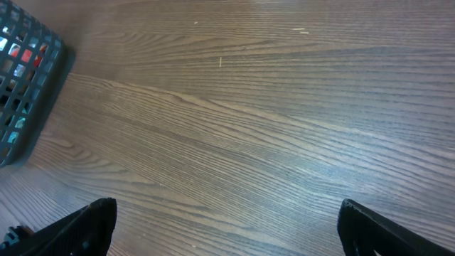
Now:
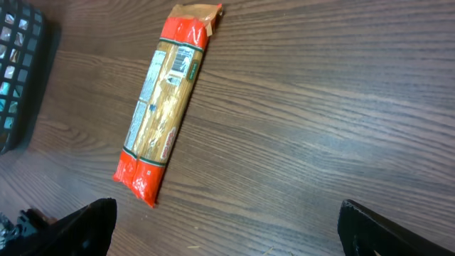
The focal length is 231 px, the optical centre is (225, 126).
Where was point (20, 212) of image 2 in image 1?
[9, 228]
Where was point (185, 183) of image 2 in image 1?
[186, 203]
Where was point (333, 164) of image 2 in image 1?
[322, 188]
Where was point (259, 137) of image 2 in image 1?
[257, 161]
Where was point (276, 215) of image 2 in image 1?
[271, 235]
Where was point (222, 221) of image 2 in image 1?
[220, 240]
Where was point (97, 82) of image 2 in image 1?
[105, 104]
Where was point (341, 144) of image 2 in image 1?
[329, 170]
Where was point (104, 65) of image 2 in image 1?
[114, 89]
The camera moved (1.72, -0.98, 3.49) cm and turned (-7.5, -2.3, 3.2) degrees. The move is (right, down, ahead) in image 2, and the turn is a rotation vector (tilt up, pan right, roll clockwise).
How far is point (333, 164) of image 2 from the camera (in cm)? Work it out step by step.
Same point in image 1: (322, 188)
Lens distortion: small
Without the rotation = (322, 188) rotated by (7.5, 2.3, -3.2) degrees = (333, 152)
Shift in y = 152 - 164 = -12 px
Pixels from centre = 152 - 126 = 26 px
Depth = (focal length * move down - pixels from centre * move ahead) / shift = (231 * (-0.98) - 26 * 3.49) / (-12) = (-226.38 - 90.74) / (-12) = -317.12 / (-12) = 26.4 cm
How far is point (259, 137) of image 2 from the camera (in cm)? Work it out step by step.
Same point in image 1: (257, 161)
Lens distortion: small
Without the rotation = (257, 161) rotated by (7.5, 2.3, -3.2) degrees = (267, 129)
Shift in x = 267 - 259 = 8 px, too small to triangulate
Estimated depth: about 30.0 cm
